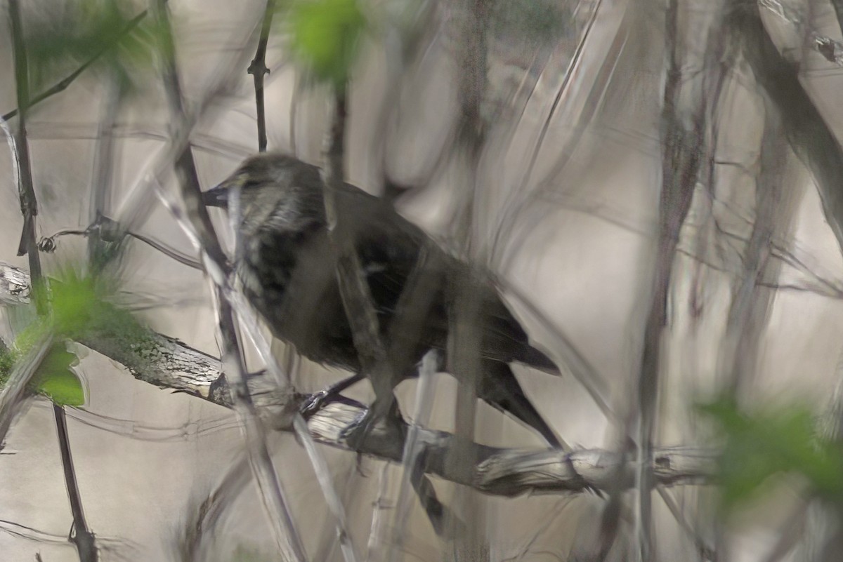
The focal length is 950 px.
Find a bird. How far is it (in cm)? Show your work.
Pixel: (387, 271)
Endpoints: (212, 189), (561, 440)
Size in pixels = √((561 − 212)² + (440 − 189)²) = 430 px
Real size ≈ 17.5 cm
Depth = focal length × real size / size in pixels = 950 × 17.5 / 430 = 38.7 cm
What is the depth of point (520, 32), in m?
0.351
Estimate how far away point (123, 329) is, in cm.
42.0
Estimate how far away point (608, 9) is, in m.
0.341
